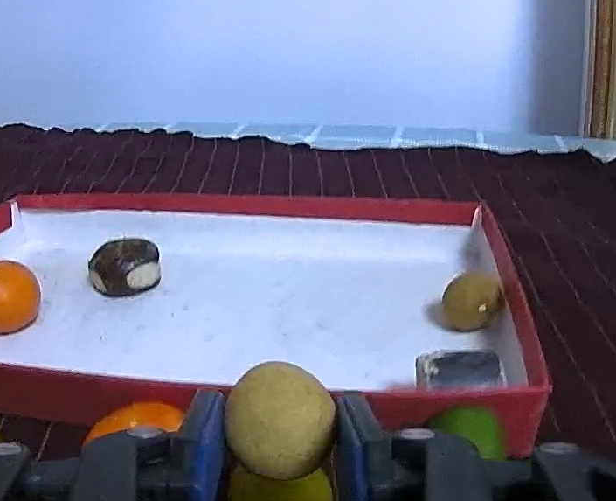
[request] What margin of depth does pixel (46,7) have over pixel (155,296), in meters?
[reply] about 0.693 m
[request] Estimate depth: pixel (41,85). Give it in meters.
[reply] about 1.110 m
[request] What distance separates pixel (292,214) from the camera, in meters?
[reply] about 0.396 m
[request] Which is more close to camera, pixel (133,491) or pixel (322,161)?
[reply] pixel (133,491)
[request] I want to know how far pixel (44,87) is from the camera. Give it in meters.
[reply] about 1.111 m
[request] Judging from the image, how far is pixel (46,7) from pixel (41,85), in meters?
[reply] about 0.148 m
